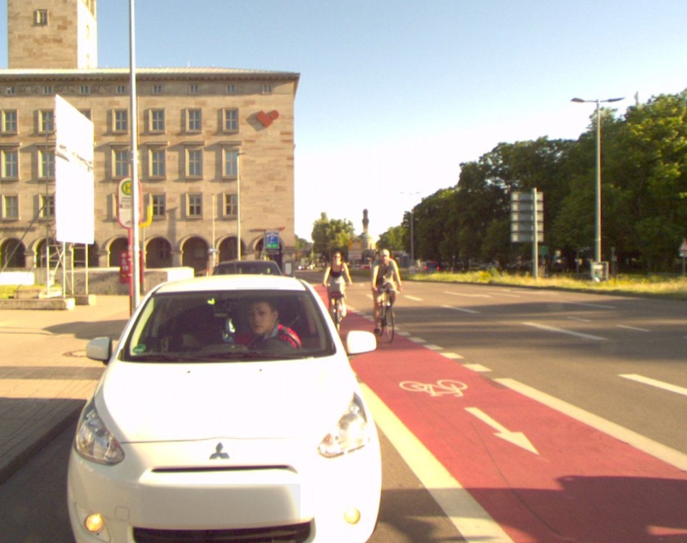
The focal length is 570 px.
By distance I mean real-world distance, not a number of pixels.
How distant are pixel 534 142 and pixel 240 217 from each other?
42076mm

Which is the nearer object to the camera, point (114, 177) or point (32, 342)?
point (32, 342)

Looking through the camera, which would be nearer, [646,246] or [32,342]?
[32,342]

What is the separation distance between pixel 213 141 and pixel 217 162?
2.11 m

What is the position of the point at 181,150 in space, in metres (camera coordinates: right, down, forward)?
(-16.22, -11.79, 54.07)

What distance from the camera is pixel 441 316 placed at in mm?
17013

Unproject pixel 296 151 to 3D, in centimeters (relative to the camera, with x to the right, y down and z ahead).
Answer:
(-506, -1177, 5610)

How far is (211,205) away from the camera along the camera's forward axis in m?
54.7

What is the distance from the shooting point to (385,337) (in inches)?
455

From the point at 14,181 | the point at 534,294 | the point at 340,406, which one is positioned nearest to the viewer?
the point at 340,406

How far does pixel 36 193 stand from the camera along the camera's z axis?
170ft

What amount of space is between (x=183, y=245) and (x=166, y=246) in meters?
4.39

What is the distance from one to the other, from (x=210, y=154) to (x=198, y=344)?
52.7 metres

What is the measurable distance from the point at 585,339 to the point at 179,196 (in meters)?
47.9

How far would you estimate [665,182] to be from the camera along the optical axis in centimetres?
5480

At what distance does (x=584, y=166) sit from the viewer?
7350 cm

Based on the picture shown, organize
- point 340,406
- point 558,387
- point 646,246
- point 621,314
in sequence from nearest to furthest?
1. point 340,406
2. point 558,387
3. point 621,314
4. point 646,246

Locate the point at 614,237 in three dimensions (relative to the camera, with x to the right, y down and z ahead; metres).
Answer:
(27.75, -3.66, 64.93)

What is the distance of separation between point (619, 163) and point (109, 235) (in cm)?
4836

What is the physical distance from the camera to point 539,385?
25.7ft

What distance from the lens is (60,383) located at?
7.29 meters

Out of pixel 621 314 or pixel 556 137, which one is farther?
pixel 556 137

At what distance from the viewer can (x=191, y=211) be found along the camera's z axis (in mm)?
54314
